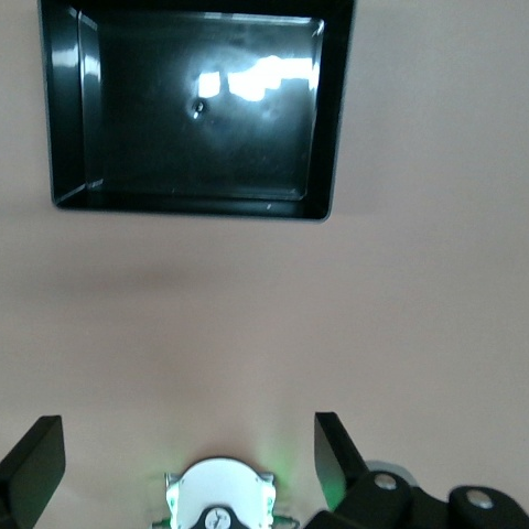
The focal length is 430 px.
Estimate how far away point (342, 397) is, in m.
0.68
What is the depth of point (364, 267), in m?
0.61
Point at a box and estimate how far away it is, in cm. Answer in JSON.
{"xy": [192, 203], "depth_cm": 56.9}
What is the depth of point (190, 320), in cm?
64.5
